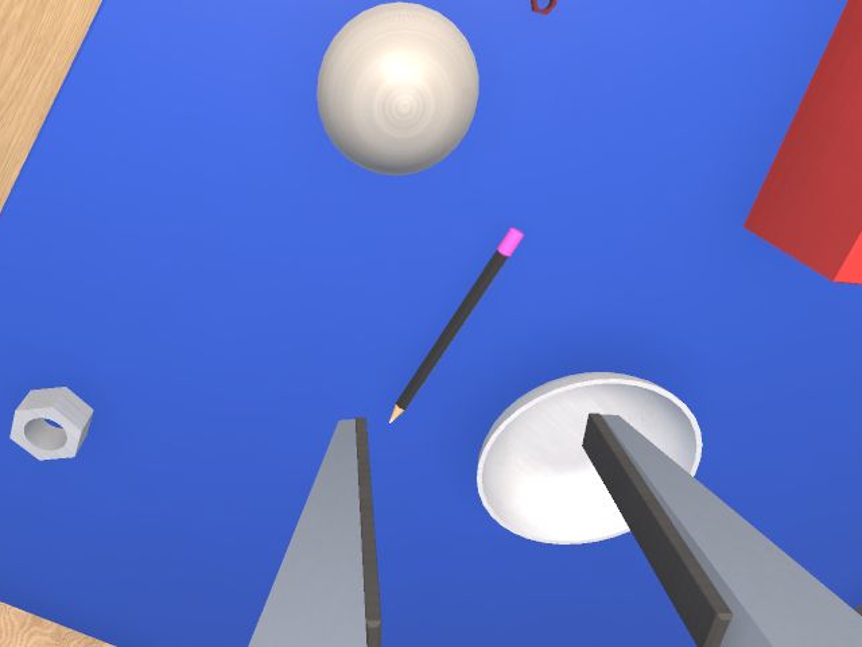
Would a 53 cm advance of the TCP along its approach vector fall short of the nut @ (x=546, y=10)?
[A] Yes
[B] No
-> [B]
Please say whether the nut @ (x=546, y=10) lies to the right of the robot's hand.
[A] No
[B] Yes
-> [B]
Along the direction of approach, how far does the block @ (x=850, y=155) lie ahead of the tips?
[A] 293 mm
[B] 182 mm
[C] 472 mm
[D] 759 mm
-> [B]
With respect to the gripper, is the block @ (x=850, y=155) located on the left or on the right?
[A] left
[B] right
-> [B]
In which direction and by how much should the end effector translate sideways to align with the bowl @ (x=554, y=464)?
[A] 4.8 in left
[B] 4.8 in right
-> [B]
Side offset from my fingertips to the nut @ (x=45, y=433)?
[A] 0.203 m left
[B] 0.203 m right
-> [A]
